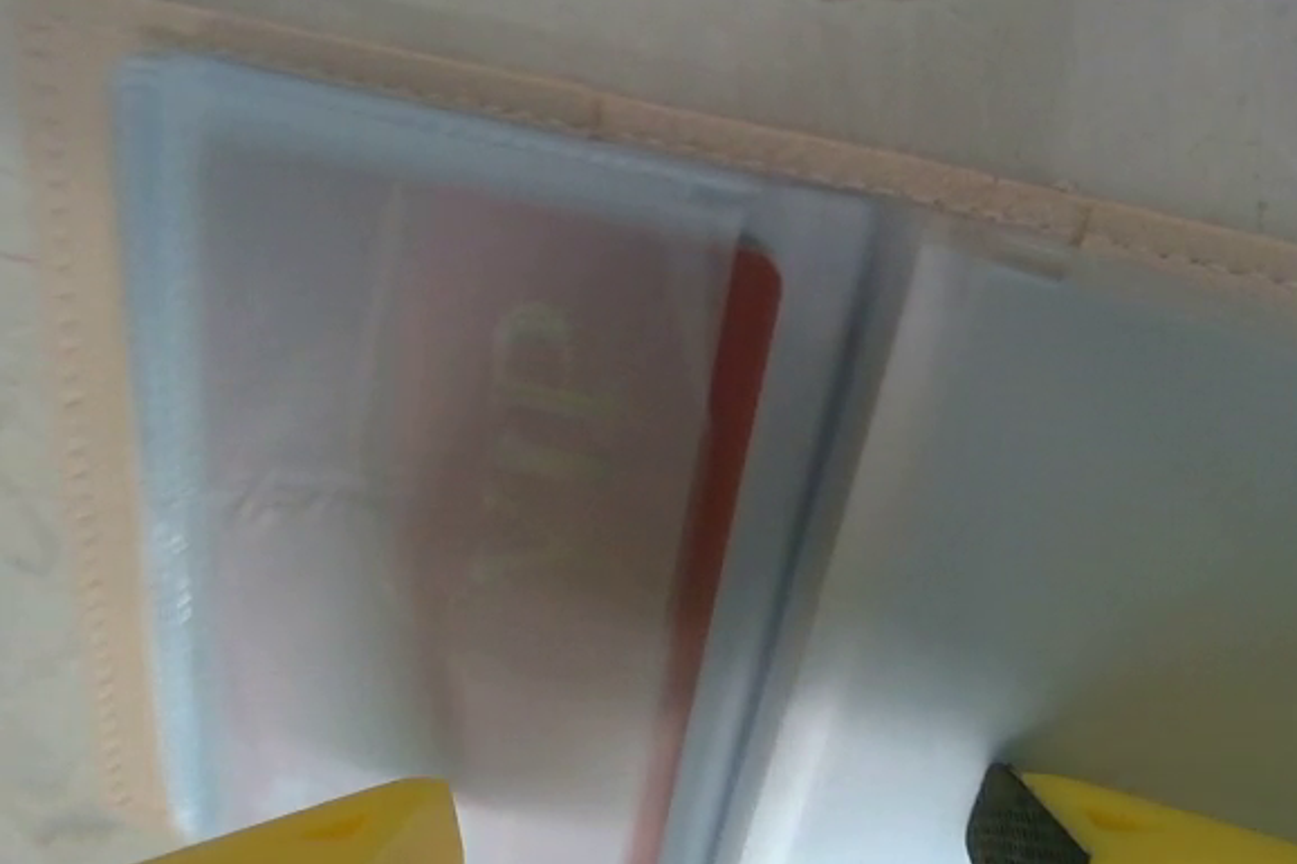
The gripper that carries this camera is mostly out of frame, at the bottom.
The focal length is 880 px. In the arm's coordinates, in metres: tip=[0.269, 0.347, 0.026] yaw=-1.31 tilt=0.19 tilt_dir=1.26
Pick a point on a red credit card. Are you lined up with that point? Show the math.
Red credit card: pixel (701, 548)
Going straight down, the gripper lands at: (728, 790)
Gap right in the image ≈ -0.003 m
Gap up in the image ≈ 0.029 m
Image right, in the arm's axes = (cos(yaw), sin(yaw)) = (cos(-1.31), sin(-1.31)) = (0.258, -0.966)
Image up, in the arm's axes = (-sin(yaw), cos(yaw)) = (0.966, 0.258)
Move = gap right × image right + gap up × image up = -0.003 × (0.258, -0.966) + 0.029 × (0.966, 0.258) = (0.027, 0.010) m
New position = tip + move = (0.269, 0.347) + (0.027, 0.010) = (0.296, 0.357) m
Distance to move = √(0.027² + 0.010²) = 0.029 m
Lined up (within 0.02 m)? 0.029 ≥ 0.02, so no
